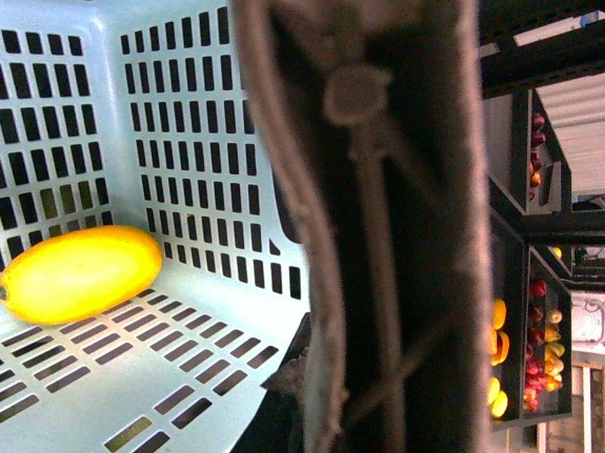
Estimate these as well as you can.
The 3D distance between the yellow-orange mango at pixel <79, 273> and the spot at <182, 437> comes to 5.1 inches.
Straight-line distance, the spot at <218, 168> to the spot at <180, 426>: 6.3 inches.
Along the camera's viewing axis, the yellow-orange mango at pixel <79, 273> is 10.6 inches out.
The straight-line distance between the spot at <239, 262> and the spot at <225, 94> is 4.5 inches.
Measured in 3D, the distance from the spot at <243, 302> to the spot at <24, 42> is 8.5 inches.
